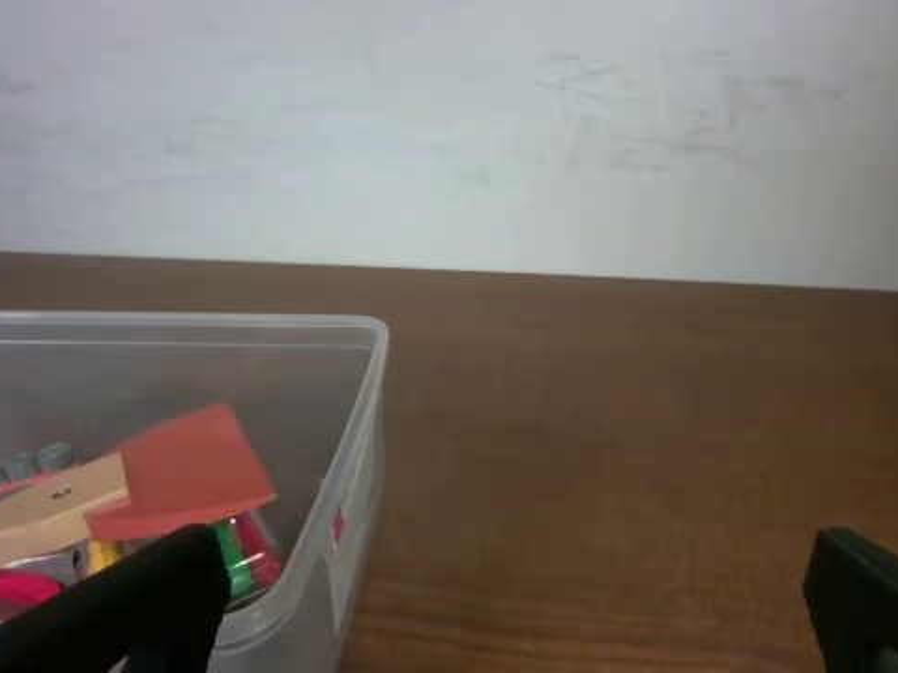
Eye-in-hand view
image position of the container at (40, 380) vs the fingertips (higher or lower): Higher.
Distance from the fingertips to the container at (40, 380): 35.5 cm.
